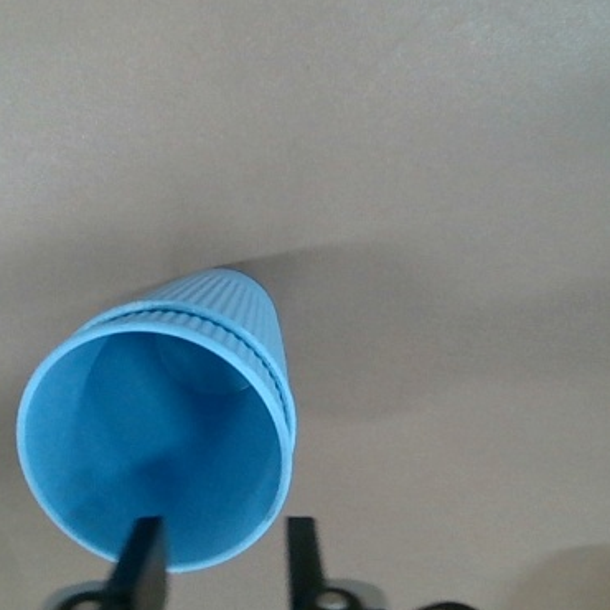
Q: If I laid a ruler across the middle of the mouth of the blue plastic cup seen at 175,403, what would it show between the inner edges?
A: about 6.5 centimetres
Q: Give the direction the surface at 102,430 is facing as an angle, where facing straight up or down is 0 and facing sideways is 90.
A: about 86 deg
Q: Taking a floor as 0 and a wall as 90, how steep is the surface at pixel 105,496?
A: about 87 deg
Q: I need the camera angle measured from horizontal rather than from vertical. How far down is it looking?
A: about 74 deg
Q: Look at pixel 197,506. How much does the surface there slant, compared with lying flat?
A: about 88 deg
